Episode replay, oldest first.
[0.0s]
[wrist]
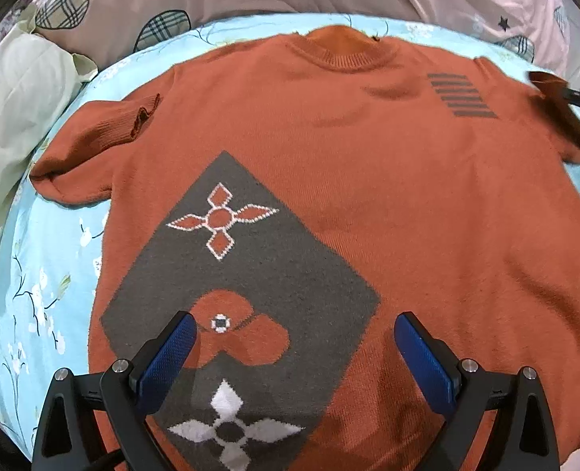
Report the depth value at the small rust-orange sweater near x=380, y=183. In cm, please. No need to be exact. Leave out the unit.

17

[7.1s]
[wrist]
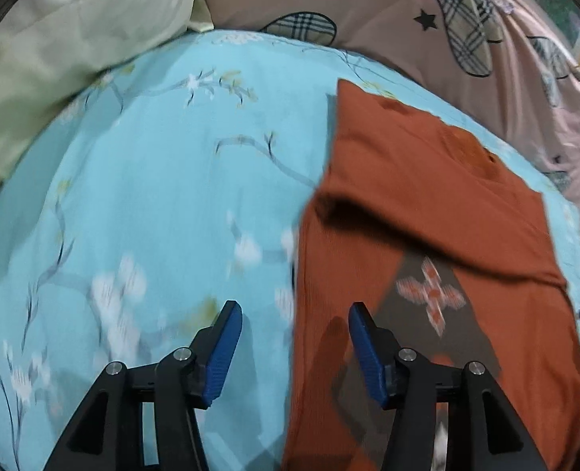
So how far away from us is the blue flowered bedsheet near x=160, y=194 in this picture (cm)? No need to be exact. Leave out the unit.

15

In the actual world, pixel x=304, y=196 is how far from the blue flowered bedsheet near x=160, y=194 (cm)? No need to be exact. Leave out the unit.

10

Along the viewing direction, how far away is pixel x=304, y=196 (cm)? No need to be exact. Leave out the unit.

18

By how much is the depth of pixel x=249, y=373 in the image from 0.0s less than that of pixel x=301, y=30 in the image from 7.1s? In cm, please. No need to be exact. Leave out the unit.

22

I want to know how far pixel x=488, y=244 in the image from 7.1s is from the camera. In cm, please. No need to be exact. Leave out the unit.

20

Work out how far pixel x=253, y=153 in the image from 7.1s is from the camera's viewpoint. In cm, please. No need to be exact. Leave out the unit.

19

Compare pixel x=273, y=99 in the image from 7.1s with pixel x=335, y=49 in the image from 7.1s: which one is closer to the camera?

pixel x=273, y=99 in the image from 7.1s

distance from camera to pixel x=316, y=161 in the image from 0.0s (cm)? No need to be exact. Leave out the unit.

18

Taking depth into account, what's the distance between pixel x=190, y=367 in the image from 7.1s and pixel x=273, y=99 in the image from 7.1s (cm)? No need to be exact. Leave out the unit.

26

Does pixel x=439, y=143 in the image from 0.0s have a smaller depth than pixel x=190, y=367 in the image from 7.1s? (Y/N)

N.

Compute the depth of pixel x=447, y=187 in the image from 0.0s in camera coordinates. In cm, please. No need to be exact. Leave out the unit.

16

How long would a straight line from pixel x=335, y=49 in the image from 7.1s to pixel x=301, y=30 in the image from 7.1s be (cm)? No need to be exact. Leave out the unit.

7

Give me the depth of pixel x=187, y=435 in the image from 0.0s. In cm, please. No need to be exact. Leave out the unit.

9

